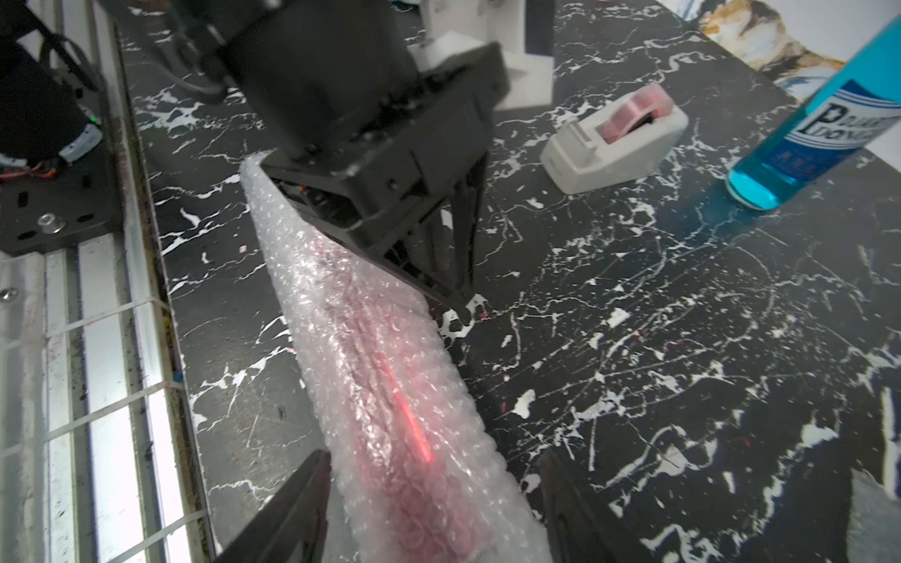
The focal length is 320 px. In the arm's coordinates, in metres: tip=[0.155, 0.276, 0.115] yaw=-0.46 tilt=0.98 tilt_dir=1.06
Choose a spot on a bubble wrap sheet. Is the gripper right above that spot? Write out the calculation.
Bubble wrap sheet: pixel (436, 503)
Spot straight below the gripper: (429, 469)
Error right in the image ≈ 0.004 m
Error up in the image ≈ -0.013 m
Image right, in the arm's axes = (cos(yaw), sin(yaw)) = (cos(-0.46), sin(-0.46)) = (0.896, -0.444)
Image up, in the arm's axes = (-sin(yaw), cos(yaw)) = (0.444, 0.896)
Move = error right × image right + error up × image up = 0.004 × (0.896, -0.444) + (-0.013) × (0.444, 0.896) = (-0.002, -0.013) m
Goal = tip + move = (0.155, 0.276) + (-0.002, -0.013) = (0.153, 0.263) m
Distance to move = √((-0.002)² + (-0.013)²) = 0.013 m
Lined up (within 0.02 m)? 0.013 < 0.02, so yes
